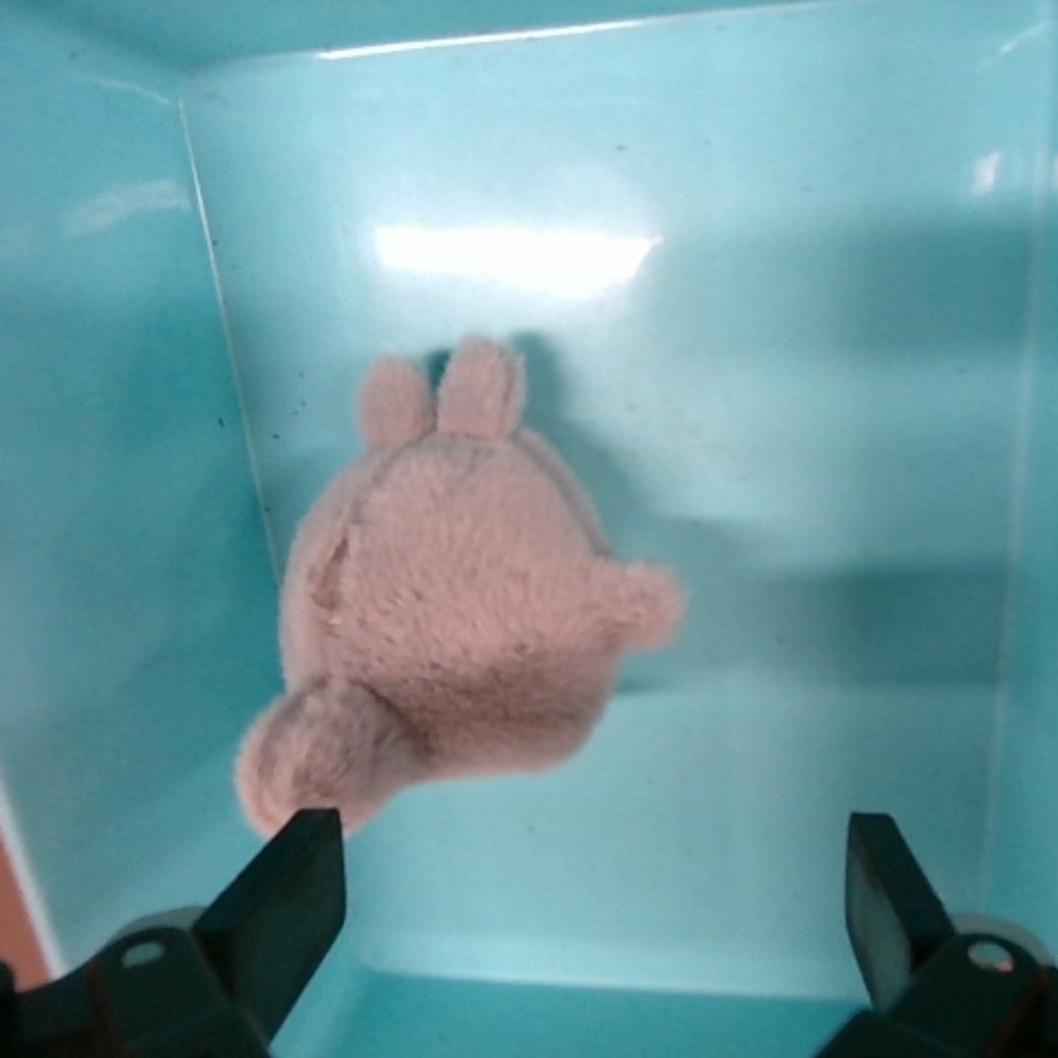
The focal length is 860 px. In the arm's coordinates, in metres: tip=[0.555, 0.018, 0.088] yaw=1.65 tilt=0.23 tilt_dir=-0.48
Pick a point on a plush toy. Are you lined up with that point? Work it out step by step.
Plush toy: at (461, 616)
Spot straight below the gripper: (651, 658)
Gap right in the image ≈ -0.032 m
Gap up in the image ≈ 0.040 m
Image right, in the arm's axes = (cos(yaw), sin(yaw)) = (cos(1.65), sin(1.65)) = (-0.079, 0.997)
Image up, in the arm's axes = (-sin(yaw), cos(yaw)) = (-0.997, -0.079)
Move = gap right · image right + gap up · image up = -0.032 · (-0.079, 0.997) + 0.040 · (-0.997, -0.079) = (-0.037, -0.035) m
New position = tip + move = (0.555, 0.018) + (-0.037, -0.035) = (0.518, -0.017) m
Distance to move = √((-0.037)² + (-0.035)²) = 0.051 m
Lined up (within 0.02 m)? 0.051 ≥ 0.02, so no
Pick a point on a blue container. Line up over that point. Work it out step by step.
Blue container: at (918, 309)
Spot straight below the gripper: (651, 658)
Gap right in the image ≈ 0.070 m
Gap up in the image ≈ 0.100 m
Image right, in the arm's axes = (cos(yaw), sin(yaw)) = (cos(1.65), sin(1.65)) = (-0.079, 0.997)
Image up, in the arm's axes = (-sin(yaw), cos(yaw)) = (-0.997, -0.079)
Move = gap right · image right + gap up · image up = 0.070 · (-0.079, 0.997) + 0.100 · (-0.997, -0.079) = (-0.105, 0.062) m
New position = tip + move = (0.555, 0.018) + (-0.105, 0.062) = (0.450, 0.080) m
Distance to move = √((-0.105)² + 0.062²) = 0.122 m
Lined up to begin with (within 0.02 m)? 0.122 ≥ 0.02, so no
